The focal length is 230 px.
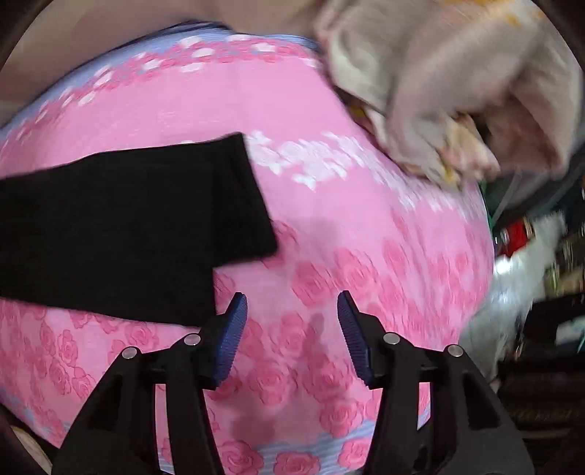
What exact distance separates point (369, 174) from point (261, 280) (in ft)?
0.53

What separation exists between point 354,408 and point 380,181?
0.23 m

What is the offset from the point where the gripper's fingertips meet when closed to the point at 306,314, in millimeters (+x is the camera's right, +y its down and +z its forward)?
(7, 20, 30)

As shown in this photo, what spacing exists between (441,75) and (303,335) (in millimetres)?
315

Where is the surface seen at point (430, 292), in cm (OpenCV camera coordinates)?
(16.5, 6.7, 23.2)

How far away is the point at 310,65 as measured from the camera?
30.5cm

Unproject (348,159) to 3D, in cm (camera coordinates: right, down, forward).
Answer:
(5.8, -8.5, 22.7)

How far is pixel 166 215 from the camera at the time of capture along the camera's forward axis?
0.556ft

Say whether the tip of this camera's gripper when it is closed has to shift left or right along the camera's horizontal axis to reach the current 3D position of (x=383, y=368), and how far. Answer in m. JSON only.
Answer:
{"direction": "right", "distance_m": 0.029}

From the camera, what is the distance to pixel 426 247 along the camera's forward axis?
0.25m

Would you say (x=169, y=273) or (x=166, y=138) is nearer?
(x=169, y=273)

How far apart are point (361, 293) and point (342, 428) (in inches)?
4.59

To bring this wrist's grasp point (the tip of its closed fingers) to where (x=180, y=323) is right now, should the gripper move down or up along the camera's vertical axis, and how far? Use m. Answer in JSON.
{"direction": "down", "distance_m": 0.027}

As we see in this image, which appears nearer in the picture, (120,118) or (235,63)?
(120,118)

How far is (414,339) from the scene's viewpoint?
0.17 metres

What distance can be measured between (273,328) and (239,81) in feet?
1.04

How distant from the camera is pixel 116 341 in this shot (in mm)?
124

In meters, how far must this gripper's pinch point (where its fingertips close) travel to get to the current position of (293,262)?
0.04

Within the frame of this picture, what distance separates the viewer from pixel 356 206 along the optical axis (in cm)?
20.0

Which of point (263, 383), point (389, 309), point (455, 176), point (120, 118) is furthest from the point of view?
point (455, 176)

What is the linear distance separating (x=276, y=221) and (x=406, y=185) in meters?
0.20

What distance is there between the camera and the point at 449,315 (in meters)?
0.24

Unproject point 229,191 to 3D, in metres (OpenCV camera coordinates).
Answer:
(-0.057, -0.040, 0.187)

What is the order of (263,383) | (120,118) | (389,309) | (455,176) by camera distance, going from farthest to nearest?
(455,176), (120,118), (389,309), (263,383)

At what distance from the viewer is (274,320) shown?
152 millimetres

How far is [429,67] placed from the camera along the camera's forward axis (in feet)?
0.55

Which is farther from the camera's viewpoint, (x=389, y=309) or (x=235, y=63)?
(x=235, y=63)
